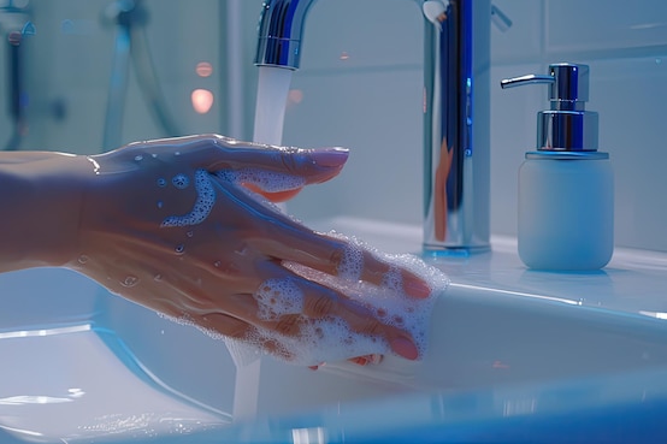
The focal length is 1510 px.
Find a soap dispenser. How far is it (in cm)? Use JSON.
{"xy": [564, 181], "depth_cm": 98.9}
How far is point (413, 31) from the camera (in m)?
1.295
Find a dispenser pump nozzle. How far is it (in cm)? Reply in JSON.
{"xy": [564, 108], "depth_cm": 100.5}
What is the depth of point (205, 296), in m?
0.926
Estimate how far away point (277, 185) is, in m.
0.923
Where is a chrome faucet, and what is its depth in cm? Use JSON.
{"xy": [441, 70], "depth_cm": 111.5}
